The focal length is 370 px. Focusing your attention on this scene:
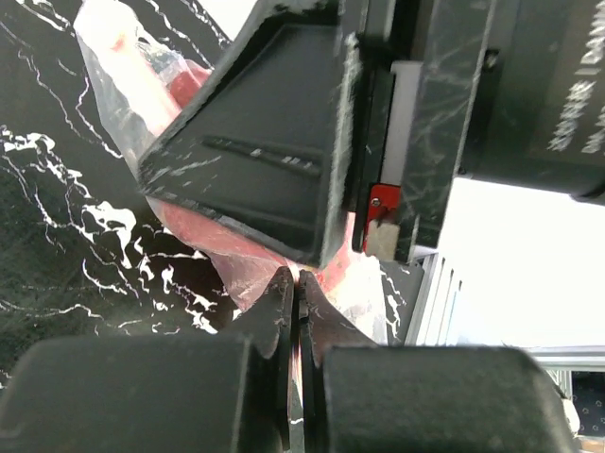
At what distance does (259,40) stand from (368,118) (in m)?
0.036

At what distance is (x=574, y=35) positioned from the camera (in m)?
0.068

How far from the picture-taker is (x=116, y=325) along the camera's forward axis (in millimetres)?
279

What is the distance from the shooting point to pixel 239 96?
0.351 ft

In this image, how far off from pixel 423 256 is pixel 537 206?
7.81 inches

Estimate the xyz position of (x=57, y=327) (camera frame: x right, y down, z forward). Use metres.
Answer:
(-0.172, 0.068, 0.254)

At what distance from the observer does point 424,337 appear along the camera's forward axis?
535 millimetres

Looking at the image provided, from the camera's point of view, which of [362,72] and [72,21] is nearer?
[362,72]

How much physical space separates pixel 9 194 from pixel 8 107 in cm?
6.9

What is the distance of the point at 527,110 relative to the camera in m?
0.075

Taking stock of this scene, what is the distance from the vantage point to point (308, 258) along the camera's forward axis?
0.099 meters

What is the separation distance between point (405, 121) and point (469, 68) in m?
0.020

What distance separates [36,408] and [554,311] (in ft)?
2.446

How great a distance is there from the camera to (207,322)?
32.7 cm

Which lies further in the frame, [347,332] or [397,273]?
[397,273]

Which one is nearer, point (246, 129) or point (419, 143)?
point (419, 143)

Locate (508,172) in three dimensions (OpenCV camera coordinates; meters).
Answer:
(0.048, -0.014, 0.087)

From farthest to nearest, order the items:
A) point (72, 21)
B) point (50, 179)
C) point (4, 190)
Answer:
point (72, 21)
point (50, 179)
point (4, 190)

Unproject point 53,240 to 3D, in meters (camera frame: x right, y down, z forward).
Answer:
(-0.183, 0.007, 0.266)

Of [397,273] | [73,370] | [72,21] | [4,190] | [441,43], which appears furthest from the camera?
[397,273]

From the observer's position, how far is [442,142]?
0.073 metres

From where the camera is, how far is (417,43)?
85 millimetres

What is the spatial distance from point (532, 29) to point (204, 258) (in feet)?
1.015
